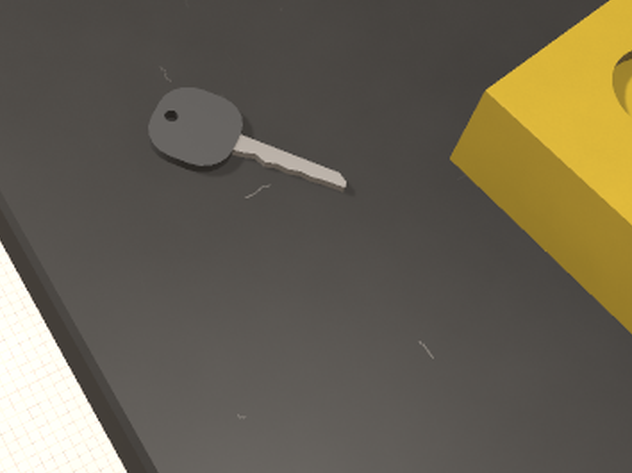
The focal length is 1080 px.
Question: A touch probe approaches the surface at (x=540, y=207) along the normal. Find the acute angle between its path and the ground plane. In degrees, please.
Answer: 0°

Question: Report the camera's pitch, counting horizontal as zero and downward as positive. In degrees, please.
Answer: 60°

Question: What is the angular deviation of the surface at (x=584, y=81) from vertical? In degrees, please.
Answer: 90°

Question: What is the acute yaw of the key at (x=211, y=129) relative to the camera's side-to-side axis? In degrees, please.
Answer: 19°

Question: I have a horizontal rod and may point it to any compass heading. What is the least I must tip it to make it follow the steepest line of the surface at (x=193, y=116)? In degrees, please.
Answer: 0°

